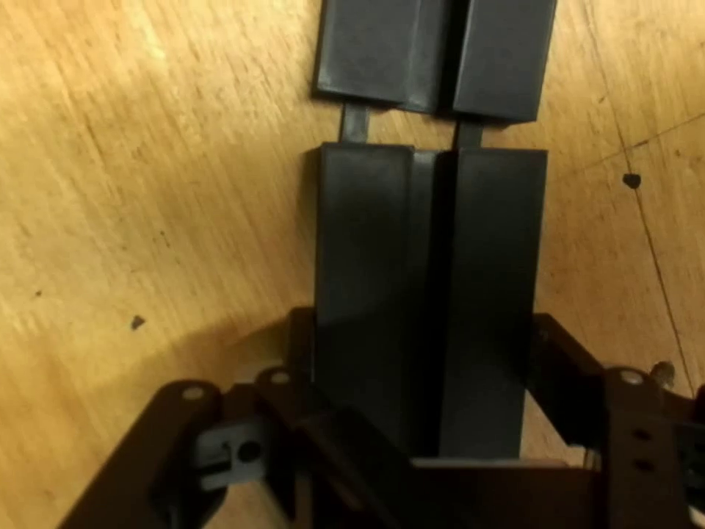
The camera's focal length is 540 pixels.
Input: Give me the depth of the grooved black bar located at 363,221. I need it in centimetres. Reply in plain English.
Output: Roughly 14.5 cm from the viewpoint.
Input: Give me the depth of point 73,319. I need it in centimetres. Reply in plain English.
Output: Roughly 15.1 cm from the viewpoint.
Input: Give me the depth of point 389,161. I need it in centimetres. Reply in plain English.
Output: Roughly 14.3 cm from the viewpoint.
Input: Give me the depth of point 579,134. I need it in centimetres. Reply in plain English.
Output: Roughly 17.6 cm from the viewpoint.
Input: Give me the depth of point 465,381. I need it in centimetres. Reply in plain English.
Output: Roughly 15.7 cm from the viewpoint.
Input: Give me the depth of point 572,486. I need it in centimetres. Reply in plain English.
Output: Roughly 9.3 cm from the viewpoint.
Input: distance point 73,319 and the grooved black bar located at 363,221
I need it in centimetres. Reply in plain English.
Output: Best guess: 8.8 cm.
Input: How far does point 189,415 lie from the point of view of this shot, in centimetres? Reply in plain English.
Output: Its depth is about 10.4 cm.
